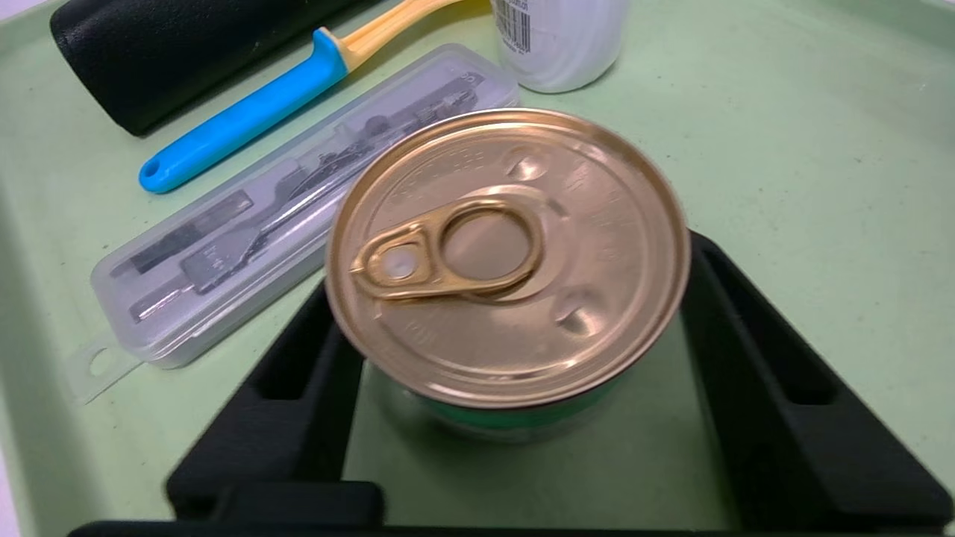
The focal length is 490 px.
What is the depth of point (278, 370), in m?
0.090
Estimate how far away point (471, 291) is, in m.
0.091
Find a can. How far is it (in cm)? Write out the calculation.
Location: (509, 259)
Endpoints: (382, 154), (633, 362)
Size in the image = √((633 − 382)² + (362 − 154)²) = 326 px
True size ≈ 6.6 cm
Distance = focal length × true size ÷ size in the image = 490 × 6.6 ÷ 326 = 9.9 cm
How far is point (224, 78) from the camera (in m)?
0.188
